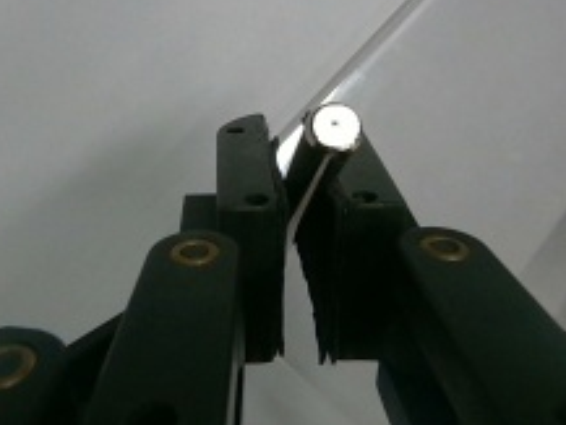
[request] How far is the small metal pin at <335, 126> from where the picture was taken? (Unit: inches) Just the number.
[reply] 3.3
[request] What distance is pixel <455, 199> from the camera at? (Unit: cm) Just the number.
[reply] 15.0
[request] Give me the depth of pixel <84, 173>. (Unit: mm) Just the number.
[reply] 119
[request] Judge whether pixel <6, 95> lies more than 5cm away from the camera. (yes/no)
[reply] Yes.
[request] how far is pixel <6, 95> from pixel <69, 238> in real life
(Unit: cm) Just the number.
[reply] 3.3
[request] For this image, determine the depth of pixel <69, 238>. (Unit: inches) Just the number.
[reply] 4.6
